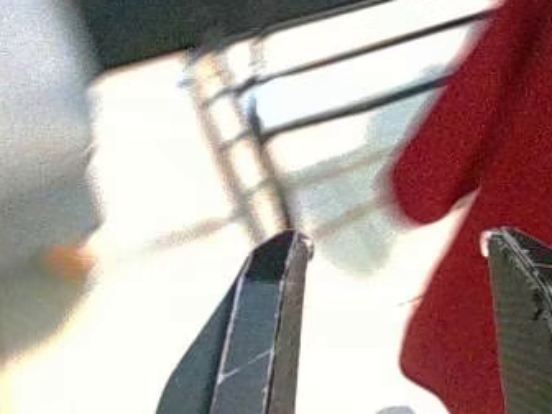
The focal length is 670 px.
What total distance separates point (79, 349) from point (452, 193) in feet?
2.127

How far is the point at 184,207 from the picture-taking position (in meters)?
1.084

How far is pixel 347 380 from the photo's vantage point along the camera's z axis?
0.909 meters

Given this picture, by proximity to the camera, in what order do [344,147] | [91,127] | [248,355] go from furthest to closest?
[344,147] > [91,127] > [248,355]

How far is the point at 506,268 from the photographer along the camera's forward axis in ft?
0.320

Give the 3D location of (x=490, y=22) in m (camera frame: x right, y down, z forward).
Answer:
(0.140, -0.121, 0.411)

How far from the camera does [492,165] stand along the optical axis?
0.435 m

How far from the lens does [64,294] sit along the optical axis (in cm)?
100.9

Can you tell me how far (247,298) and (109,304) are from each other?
0.945 m

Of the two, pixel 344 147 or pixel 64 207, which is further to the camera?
pixel 344 147

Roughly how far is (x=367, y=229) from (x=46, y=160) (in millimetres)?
501

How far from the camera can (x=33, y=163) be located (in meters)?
0.722

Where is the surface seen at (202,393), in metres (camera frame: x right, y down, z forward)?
(-0.008, 0.021, 0.076)

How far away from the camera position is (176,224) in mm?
1066

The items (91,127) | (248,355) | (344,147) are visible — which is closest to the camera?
(248,355)

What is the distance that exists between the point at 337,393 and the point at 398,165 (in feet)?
1.513

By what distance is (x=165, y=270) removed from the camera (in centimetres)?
101.9

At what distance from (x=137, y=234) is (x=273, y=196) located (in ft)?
0.807

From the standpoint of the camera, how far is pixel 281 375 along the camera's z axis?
8.2 centimetres

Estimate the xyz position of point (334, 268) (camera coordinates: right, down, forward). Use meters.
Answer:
(0.090, 0.092, 1.001)

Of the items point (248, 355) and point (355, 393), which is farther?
point (355, 393)

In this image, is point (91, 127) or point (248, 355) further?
point (91, 127)

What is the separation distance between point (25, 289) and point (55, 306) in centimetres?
5.4
